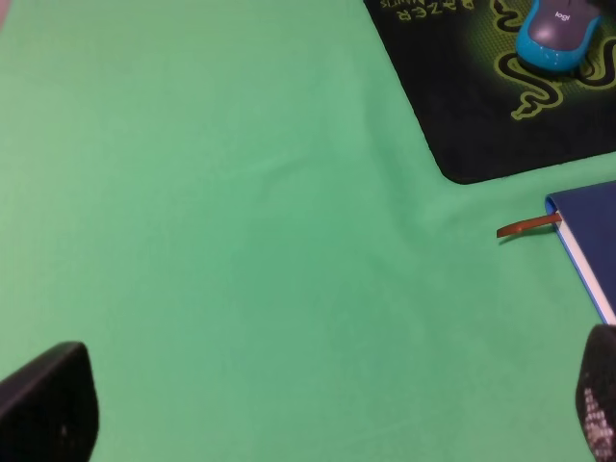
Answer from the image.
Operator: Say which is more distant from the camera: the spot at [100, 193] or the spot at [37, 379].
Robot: spot at [100, 193]
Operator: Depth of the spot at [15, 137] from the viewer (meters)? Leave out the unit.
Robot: 0.464
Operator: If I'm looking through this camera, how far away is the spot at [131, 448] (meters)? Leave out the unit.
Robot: 0.337
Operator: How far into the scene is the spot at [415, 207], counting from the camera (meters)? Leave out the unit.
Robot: 0.424
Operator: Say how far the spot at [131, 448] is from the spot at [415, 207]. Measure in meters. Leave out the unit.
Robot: 0.243
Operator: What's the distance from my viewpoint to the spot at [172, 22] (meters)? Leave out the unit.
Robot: 0.536
